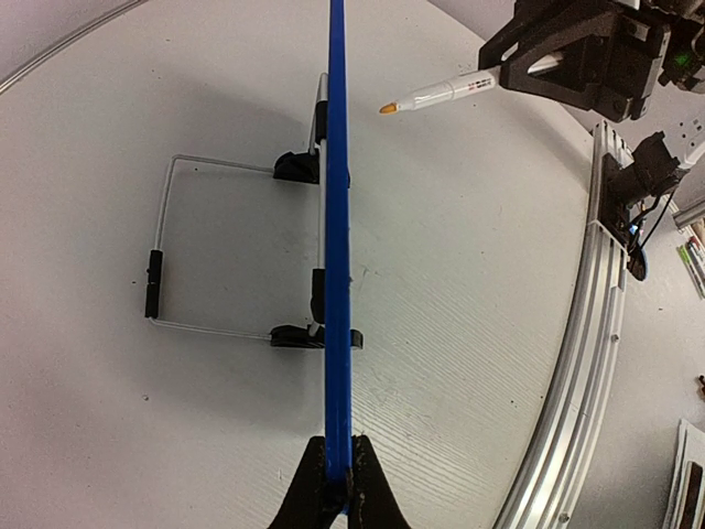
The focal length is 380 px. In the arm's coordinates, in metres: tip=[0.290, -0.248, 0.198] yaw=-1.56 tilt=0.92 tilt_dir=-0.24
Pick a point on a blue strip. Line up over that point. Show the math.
Blue strip: at (338, 391)
Spot straight below the gripper: (264, 428)
Error right in the picture ≈ -0.008 m, ignoring height (the point only appears right of the landing spot because of the viewpoint)
Error up in the picture ≈ 0.014 m
Picture right, in the arm's axes = (cos(yaw), sin(yaw)) = (cos(-1.56), sin(-1.56)) = (0.011, -1.000)
Picture up, in the arm's axes = (-sin(yaw), cos(yaw)) = (1.000, 0.011)
Move = error right × picture right + error up × picture up = -0.008 × (0.011, -1.000) + 0.014 × (1.000, 0.011) = (0.014, 0.008) m
New position = tip + move = (0.290, -0.248) + (0.014, 0.008) = (0.304, -0.240) m
Distance to move = √(0.014² + 0.008²) = 0.016 m
Lined up already (within 0.02 m)? 0.016 < 0.02, so yes
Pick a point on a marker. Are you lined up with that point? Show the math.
Marker: at (470, 83)
Spot straight below the gripper: (264, 428)
Error right in the picture ≈ 0.055 m
Error up in the picture ≈ 0.145 m
Picture right, in the arm's axes = (cos(yaw), sin(yaw)) = (cos(-1.56), sin(-1.56)) = (0.011, -1.000)
Picture up, in the arm's axes = (-sin(yaw), cos(yaw)) = (1.000, 0.011)
Move = error right × picture right + error up × picture up = 0.055 × (0.011, -1.000) + 0.145 × (1.000, 0.011) = (0.146, -0.053) m
New position = tip + move = (0.290, -0.248) + (0.146, -0.053) = (0.436, -0.301) m
Distance to move = √(0.146² + (-0.053)²) = 0.155 m
Lined up (within 0.02 m)? 0.155 ≥ 0.02, so no
